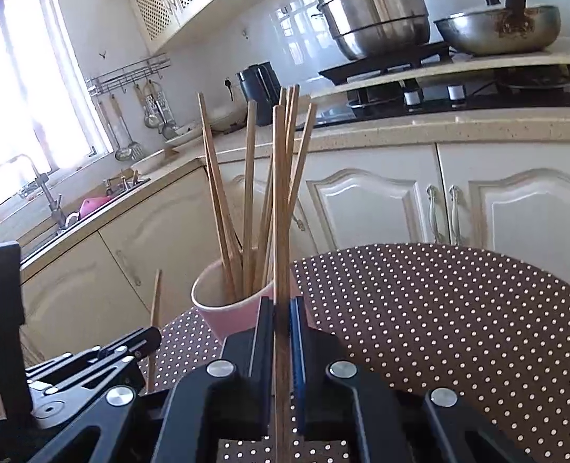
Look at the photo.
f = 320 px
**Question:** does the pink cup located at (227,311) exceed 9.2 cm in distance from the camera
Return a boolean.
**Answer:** True

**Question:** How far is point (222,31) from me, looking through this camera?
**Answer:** From the lens, point (222,31) is about 143.1 cm away.

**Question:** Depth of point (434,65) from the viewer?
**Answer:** In camera coordinates, point (434,65) has a depth of 57.3 cm.

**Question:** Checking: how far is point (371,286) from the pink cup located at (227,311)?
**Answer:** The real-world distance between point (371,286) and the pink cup located at (227,311) is approximately 19.0 cm.

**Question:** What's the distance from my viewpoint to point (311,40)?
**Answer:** The picture puts point (311,40) at a depth of 118.0 cm.

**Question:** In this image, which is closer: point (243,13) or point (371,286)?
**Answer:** Between point (243,13) and point (371,286), the one that comes first in depth is point (371,286).

